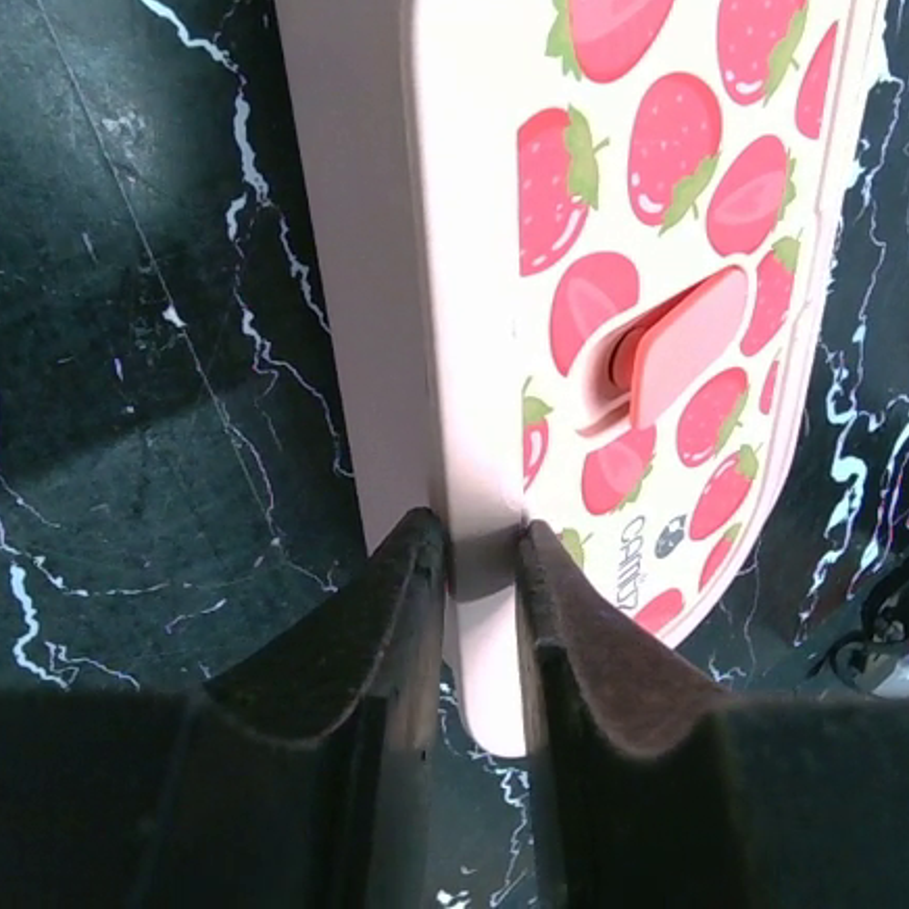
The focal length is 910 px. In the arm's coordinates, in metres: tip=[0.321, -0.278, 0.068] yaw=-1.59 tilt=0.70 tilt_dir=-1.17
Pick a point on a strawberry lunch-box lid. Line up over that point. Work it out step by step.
Strawberry lunch-box lid: at (576, 76)
Spot straight below the gripper: (327, 391)
Gap right in the picture: about 0.012 m
Gap up in the picture: about 0.071 m
Picture right, in the arm's axes = (cos(yaw), sin(yaw)) = (cos(-1.59), sin(-1.59)) = (-0.019, -1.000)
Picture up, in the arm's axes = (-sin(yaw), cos(yaw)) = (1.000, -0.019)
Move = gap right * picture right + gap up * picture up = 0.012 * (-0.019, -1.000) + 0.071 * (1.000, -0.019) = (0.071, -0.013) m
Goal = tip + move = (0.321, -0.278) + (0.071, -0.013) = (0.392, -0.291) m
Distance to move = sqrt(0.071^2 + (-0.013)^2) = 0.072 m
Lined up before moving (within 0.02 m)? 0.072 >= 0.02, so no
